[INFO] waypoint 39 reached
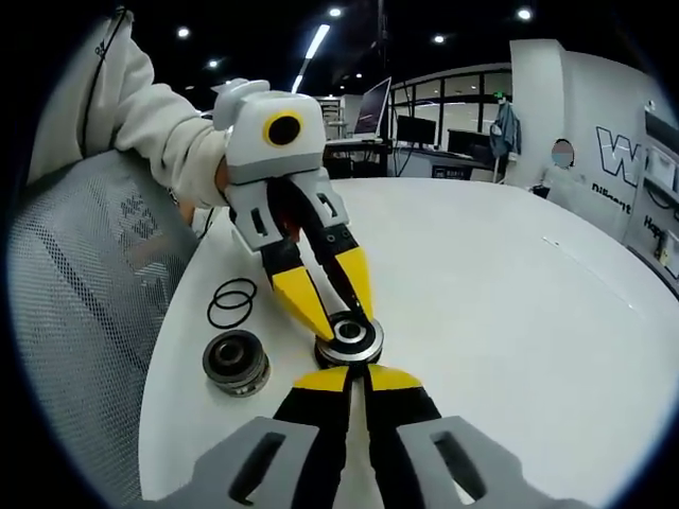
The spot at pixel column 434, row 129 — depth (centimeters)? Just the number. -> 241.0
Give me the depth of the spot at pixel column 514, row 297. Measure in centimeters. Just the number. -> 18.0
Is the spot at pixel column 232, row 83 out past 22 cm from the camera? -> No.
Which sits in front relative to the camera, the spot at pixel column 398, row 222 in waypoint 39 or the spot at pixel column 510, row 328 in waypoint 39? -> spot at pixel column 510, row 328 in waypoint 39
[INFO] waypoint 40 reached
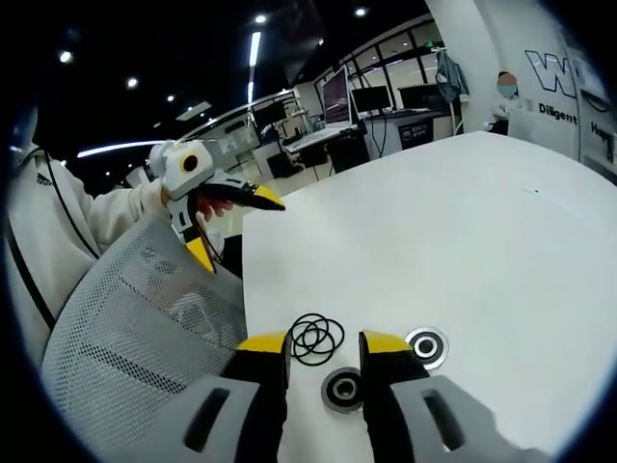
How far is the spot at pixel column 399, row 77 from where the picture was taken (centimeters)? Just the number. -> 276.7
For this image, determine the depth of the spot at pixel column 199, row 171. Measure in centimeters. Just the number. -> 23.4
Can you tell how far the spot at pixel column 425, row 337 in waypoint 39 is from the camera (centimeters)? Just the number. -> 14.9
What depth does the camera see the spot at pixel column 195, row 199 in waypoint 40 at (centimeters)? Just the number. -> 26.4
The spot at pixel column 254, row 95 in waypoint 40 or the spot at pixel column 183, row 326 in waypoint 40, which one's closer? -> spot at pixel column 183, row 326 in waypoint 40
